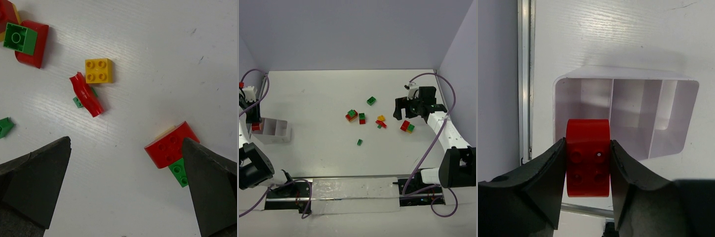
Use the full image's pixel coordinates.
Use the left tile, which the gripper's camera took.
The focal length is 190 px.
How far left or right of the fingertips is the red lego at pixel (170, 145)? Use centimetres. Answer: right by 4.9 cm
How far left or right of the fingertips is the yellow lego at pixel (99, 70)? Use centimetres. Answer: left by 3.9 cm
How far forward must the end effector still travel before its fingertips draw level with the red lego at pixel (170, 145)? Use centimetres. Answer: 3.9 cm
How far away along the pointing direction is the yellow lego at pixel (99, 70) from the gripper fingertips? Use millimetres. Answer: 128 mm
